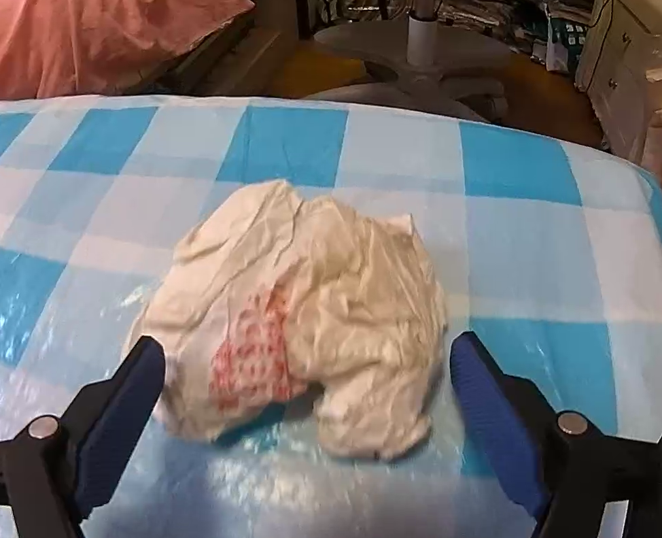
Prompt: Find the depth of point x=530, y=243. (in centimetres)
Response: 15.8 centimetres

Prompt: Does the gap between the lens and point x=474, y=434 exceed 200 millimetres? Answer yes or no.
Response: No

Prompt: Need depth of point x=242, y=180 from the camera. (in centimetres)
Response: 18.8 centimetres

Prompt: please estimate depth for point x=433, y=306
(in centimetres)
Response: 12.4 centimetres

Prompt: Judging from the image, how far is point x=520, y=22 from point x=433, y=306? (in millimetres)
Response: 1303 millimetres

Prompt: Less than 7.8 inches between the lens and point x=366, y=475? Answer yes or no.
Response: Yes

